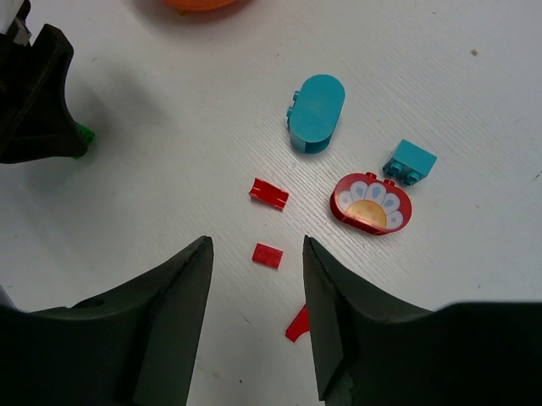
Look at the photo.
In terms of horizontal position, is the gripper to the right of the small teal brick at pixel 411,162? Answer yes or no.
no
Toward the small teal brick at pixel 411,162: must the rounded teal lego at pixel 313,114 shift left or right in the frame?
right
